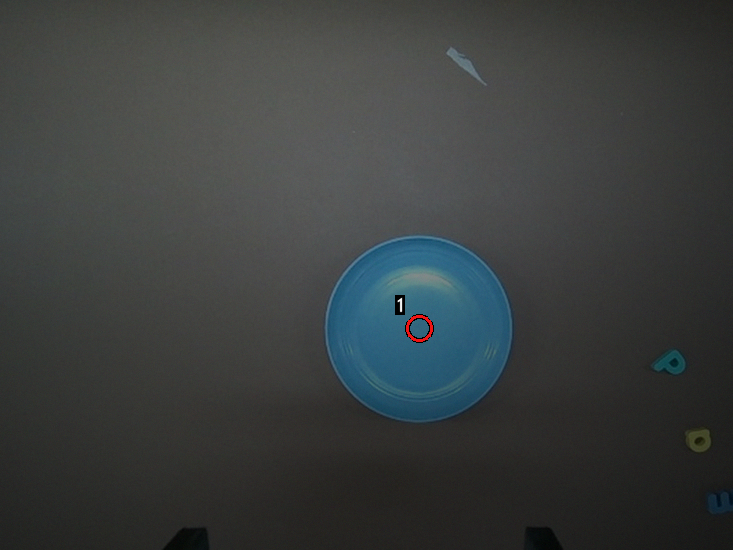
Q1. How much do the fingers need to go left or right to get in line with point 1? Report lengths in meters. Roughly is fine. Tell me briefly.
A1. About 0.03 metres to the right, I think.

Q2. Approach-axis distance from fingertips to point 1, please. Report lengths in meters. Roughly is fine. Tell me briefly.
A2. Approximately 0.42 metres.

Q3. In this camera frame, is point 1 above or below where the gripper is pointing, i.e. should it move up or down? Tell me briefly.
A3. It has to go up to point at point 1.

